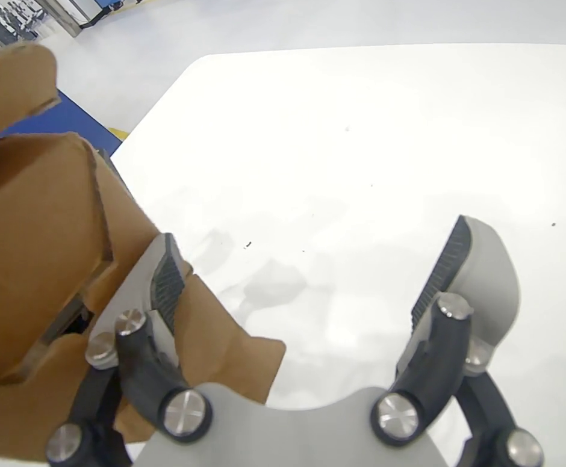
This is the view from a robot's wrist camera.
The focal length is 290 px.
Give me the range from the camera to the bare table at pixel (375, 126). I need it in inches. Tell me briefly.
Answer: Depth: 14.8 in.
Is point (214, 289) further back in the scene than point (361, 256)? Reply YES or NO.
Answer: YES
Looking at this photo, what's the depth of point (548, 340) (inches)? Tell me briefly.
Answer: About 8.3 in from the camera.
Is point (55, 15) in excess of 300 in from the lens? Reply YES or NO.
Answer: NO
